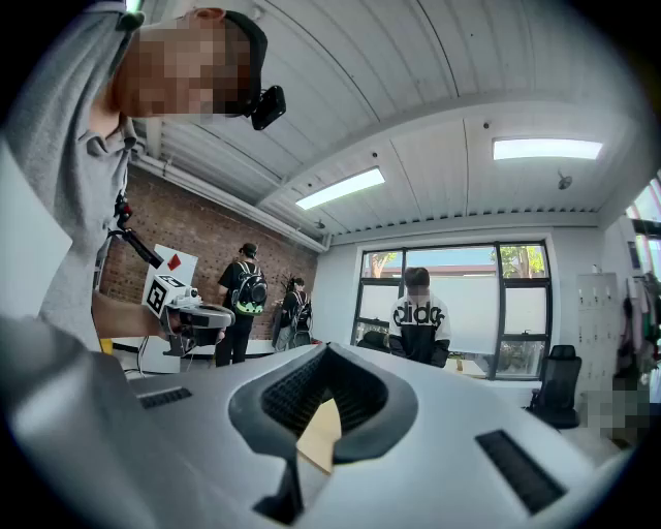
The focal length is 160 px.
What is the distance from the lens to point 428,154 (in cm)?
125.2

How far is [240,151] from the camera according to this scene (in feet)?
5.037

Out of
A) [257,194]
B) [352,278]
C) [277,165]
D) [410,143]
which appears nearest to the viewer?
[410,143]

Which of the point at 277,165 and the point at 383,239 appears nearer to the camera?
the point at 277,165

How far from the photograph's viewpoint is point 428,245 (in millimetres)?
2606

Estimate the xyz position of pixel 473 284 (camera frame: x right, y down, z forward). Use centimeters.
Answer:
(238.0, 29.4, 203.9)

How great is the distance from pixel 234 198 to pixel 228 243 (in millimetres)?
738

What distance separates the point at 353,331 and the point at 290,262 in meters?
1.971

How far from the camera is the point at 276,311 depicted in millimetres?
2963

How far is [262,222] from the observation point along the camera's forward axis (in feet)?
8.466

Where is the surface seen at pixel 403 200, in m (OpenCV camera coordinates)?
(1.079, -0.980, 2.079)

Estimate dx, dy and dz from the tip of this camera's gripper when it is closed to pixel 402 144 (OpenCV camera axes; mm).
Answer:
(725, -1284, 1127)

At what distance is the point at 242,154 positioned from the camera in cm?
157.1

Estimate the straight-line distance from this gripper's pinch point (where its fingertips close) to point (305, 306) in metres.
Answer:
2.596

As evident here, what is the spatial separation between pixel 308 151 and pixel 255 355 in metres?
3.386

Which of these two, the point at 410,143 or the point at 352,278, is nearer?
the point at 410,143

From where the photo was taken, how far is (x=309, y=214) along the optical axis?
2.891 m

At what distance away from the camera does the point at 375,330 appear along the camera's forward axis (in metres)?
2.865

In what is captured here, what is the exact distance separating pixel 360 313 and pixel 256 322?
2073 millimetres

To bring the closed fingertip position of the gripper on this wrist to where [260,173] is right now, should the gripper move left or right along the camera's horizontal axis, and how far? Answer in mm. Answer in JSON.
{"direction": "left", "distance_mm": 885}

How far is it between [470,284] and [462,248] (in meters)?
0.646

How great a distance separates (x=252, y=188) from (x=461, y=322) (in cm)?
407.2

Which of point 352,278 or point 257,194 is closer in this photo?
point 257,194

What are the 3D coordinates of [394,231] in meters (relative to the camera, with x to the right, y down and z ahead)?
(1.184, -0.654, 2.741)

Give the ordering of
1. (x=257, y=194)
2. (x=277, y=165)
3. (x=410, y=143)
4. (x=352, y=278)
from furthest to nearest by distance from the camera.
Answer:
(x=352, y=278) > (x=257, y=194) > (x=277, y=165) > (x=410, y=143)

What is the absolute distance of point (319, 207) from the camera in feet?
8.617

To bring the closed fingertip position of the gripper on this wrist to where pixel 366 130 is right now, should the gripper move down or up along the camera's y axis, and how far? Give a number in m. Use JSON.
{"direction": "up", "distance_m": 1.305}
